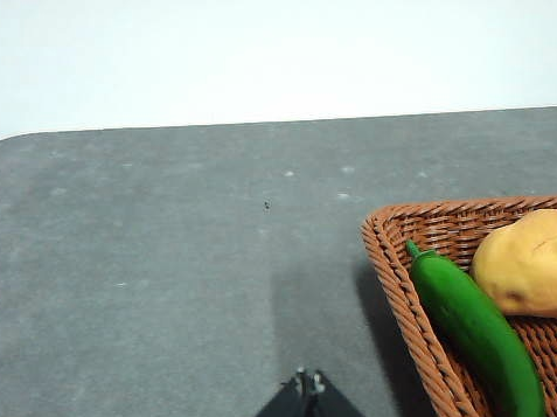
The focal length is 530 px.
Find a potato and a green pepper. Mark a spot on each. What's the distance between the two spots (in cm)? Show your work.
Potato: pixel (552, 263), depth ≈ 29.6 cm
Green pepper: pixel (461, 312), depth ≈ 29.4 cm
Gap across the image ≈ 5.8 cm
Depth gap = 29.6 − 29.4 = 0.2 cm
Total distance = √(gap across the image² + depth gap²) = √(5.8² + 0.2²) = 5.8 cm
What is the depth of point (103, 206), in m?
0.512
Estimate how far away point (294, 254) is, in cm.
43.1
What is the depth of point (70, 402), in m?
0.295
